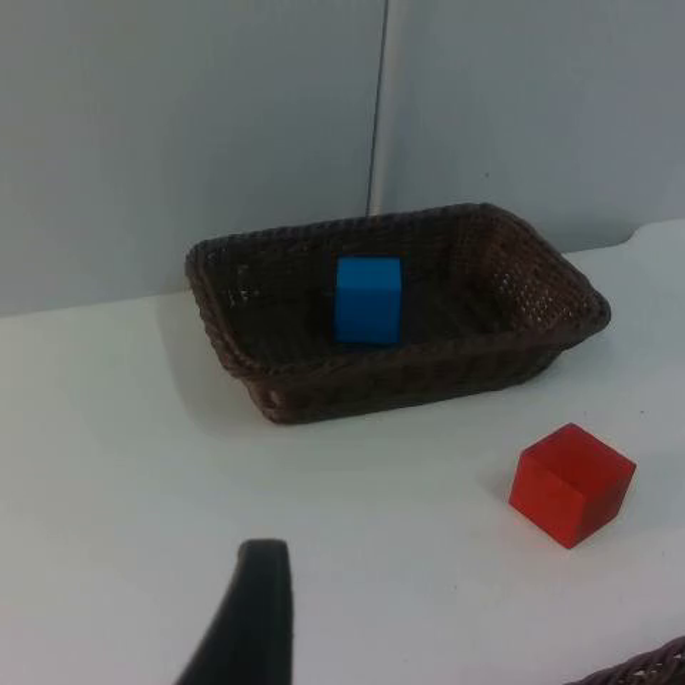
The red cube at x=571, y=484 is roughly 7.4 cm across.
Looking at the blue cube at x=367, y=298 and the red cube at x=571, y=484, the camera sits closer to the red cube.
